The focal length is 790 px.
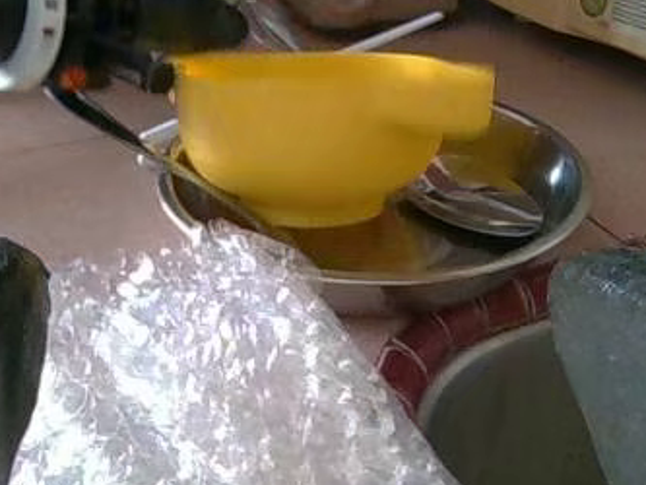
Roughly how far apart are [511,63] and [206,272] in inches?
12.34

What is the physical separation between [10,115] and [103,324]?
0.893 ft

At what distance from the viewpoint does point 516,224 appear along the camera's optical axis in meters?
0.306

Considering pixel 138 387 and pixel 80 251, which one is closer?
pixel 138 387

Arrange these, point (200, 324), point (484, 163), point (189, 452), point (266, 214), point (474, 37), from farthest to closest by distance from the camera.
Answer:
1. point (474, 37)
2. point (484, 163)
3. point (266, 214)
4. point (200, 324)
5. point (189, 452)

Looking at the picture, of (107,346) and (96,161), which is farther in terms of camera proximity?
(96,161)

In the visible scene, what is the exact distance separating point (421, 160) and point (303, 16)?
0.294 m

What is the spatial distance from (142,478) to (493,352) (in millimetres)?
157

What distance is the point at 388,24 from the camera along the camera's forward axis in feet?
1.688

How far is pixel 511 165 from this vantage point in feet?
1.109

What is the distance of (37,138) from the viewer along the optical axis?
40.5 centimetres

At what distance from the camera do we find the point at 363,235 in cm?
30.9

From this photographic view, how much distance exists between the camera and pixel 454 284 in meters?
0.264

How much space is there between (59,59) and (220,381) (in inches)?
6.16

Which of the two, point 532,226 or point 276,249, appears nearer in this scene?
point 276,249

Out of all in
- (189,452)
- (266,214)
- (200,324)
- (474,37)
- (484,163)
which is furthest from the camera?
(474,37)

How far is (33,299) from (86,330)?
4.96 inches

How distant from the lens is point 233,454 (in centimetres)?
16.6

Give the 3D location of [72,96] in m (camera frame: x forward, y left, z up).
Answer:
(0.299, 0.099, 0.058)

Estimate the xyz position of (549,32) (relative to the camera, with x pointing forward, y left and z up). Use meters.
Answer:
(0.511, -0.145, 0.136)

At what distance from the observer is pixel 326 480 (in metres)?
0.160

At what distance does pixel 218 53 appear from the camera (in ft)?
1.056

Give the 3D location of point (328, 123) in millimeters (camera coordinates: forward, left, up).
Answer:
(265, -1, 41)
